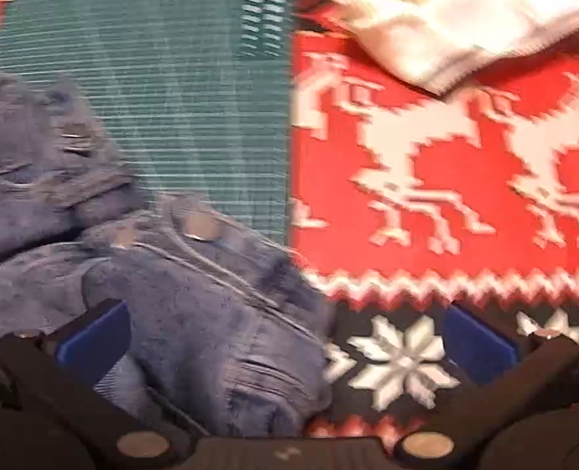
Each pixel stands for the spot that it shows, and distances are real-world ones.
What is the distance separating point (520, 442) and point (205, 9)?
42.6 centimetres

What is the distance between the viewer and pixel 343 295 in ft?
0.987

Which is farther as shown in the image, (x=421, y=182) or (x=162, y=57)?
(x=162, y=57)

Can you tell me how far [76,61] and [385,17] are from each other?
0.262m

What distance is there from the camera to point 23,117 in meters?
0.299

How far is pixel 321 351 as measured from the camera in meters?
0.219

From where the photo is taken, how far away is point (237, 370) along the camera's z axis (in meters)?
0.200

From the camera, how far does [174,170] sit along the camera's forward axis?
333 millimetres

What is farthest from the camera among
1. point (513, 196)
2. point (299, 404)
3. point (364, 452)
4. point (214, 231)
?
point (513, 196)

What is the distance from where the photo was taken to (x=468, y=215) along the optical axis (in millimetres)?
320

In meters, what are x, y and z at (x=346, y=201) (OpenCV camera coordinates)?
(0.038, -0.023, 0.326)

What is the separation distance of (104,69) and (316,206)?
0.216 metres

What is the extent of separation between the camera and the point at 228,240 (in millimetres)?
241

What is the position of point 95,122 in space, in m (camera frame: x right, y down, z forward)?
(-0.138, -0.078, 0.320)

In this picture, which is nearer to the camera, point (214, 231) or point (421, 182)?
point (214, 231)

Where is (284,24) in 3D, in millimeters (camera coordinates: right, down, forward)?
(-4, -179, 389)

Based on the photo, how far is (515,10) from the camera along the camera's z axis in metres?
0.346

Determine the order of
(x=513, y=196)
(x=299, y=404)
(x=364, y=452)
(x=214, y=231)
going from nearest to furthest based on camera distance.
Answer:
(x=364, y=452)
(x=299, y=404)
(x=214, y=231)
(x=513, y=196)

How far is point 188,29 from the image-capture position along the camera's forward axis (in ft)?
1.276

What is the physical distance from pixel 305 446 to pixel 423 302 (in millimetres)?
251

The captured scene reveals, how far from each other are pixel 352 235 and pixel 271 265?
0.094 metres

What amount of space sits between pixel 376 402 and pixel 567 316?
0.143 metres

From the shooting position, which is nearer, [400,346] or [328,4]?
[400,346]
